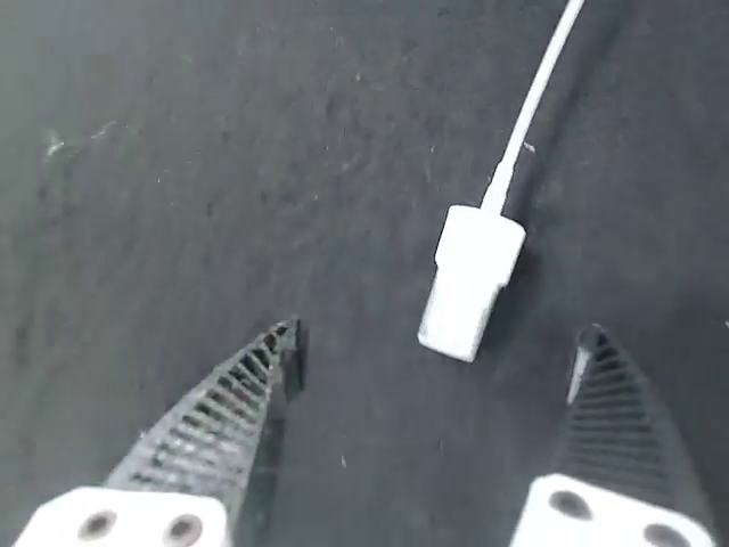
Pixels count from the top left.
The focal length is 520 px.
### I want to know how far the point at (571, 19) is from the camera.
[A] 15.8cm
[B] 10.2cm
A

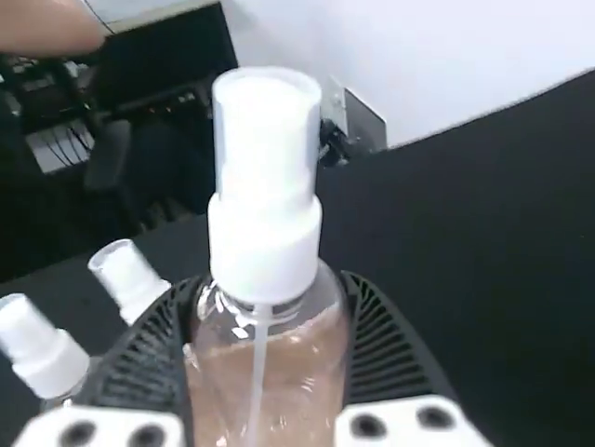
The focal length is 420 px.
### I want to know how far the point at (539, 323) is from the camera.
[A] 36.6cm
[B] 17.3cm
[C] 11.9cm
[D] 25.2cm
D

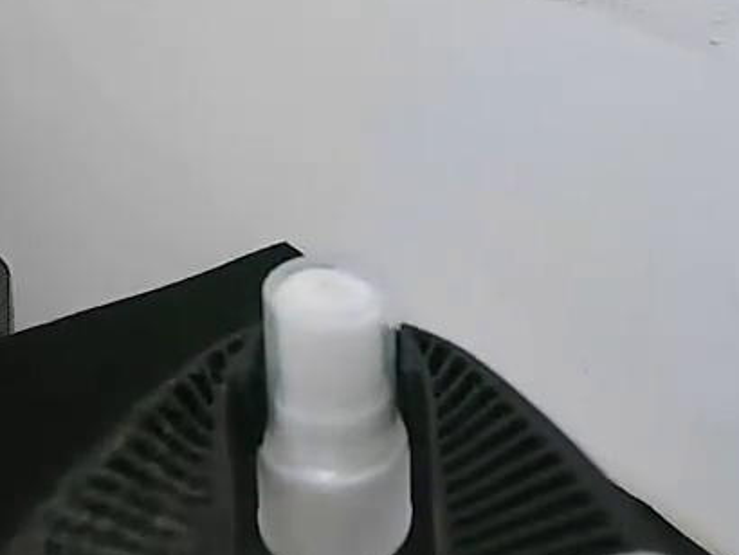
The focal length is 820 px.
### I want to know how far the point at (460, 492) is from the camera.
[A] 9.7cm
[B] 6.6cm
A

